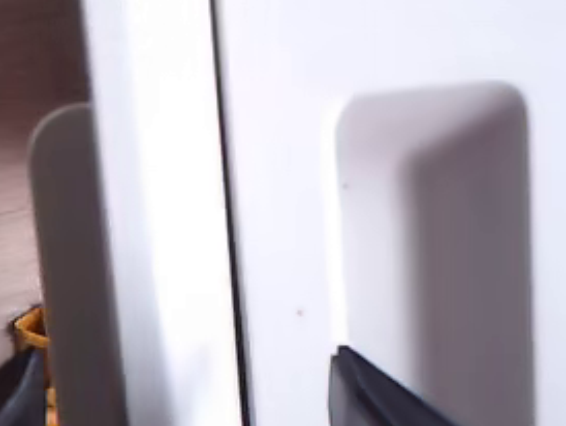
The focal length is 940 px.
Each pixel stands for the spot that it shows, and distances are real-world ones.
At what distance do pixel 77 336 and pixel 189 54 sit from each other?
68 mm

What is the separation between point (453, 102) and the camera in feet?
0.498

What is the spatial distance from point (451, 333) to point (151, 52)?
0.236 ft

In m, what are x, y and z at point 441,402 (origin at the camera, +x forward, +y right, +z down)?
(0.164, 0.026, 0.032)

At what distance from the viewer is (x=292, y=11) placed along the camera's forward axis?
140 mm

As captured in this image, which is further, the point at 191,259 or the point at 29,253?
the point at 29,253

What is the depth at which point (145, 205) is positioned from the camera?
0.409 ft

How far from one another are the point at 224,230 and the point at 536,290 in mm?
53

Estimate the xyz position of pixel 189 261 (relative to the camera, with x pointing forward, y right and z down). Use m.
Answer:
(0.135, -0.013, 0.007)

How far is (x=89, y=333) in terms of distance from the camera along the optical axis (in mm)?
175

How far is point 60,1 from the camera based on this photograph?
774 millimetres

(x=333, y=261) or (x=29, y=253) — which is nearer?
(x=333, y=261)

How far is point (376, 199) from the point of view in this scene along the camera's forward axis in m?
0.154

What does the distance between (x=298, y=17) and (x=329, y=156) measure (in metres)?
0.022

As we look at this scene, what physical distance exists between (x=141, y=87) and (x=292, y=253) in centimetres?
3.9

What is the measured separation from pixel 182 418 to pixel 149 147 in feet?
0.131

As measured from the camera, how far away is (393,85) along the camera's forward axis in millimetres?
147

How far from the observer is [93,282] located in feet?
0.564

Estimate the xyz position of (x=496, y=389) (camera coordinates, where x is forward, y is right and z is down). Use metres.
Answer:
(0.164, 0.035, 0.029)

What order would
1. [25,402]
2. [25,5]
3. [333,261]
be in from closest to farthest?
[25,402] → [333,261] → [25,5]

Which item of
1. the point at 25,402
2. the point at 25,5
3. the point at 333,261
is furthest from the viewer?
the point at 25,5

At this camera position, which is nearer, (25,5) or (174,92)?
(174,92)

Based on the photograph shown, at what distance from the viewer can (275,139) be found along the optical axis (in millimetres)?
143
